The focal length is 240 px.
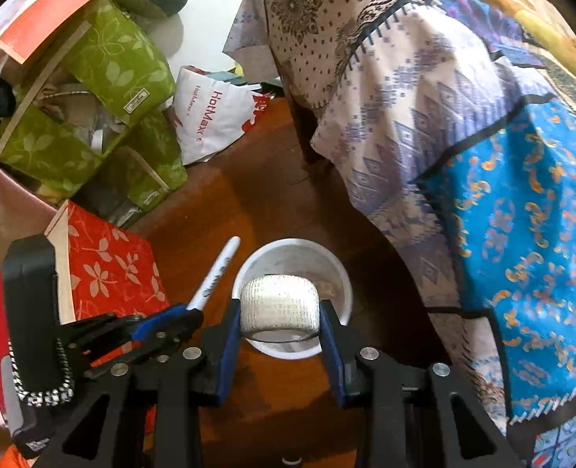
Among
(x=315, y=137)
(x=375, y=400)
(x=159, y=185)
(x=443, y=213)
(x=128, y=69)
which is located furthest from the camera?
(x=159, y=185)

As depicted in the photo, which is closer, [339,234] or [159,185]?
[339,234]

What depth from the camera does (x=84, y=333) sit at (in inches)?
4.84

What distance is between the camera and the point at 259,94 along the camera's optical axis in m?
0.696

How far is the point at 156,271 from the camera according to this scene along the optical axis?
63.2 centimetres

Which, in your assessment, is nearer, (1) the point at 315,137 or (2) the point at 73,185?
(1) the point at 315,137

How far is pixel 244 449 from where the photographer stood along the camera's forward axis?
42.7cm

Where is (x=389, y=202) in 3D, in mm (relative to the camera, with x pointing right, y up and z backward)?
(91, 29, -207)

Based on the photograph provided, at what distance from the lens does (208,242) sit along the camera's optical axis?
25.32 inches

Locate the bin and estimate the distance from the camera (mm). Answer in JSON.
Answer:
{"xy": [335, 271], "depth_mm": 362}

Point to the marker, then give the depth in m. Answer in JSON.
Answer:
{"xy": [215, 276], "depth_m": 0.219}

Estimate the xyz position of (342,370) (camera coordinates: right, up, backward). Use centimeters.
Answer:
(1.8, -4.3, -6.8)

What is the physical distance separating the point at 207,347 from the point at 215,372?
0.044 feet

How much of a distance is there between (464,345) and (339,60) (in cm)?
27.6

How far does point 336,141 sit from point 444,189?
4.30 inches

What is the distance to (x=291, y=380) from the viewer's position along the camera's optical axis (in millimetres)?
476

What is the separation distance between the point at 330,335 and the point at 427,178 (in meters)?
0.147

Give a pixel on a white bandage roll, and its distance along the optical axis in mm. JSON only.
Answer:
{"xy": [280, 308], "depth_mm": 98}

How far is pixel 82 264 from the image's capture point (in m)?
0.353

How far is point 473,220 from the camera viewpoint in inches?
5.23
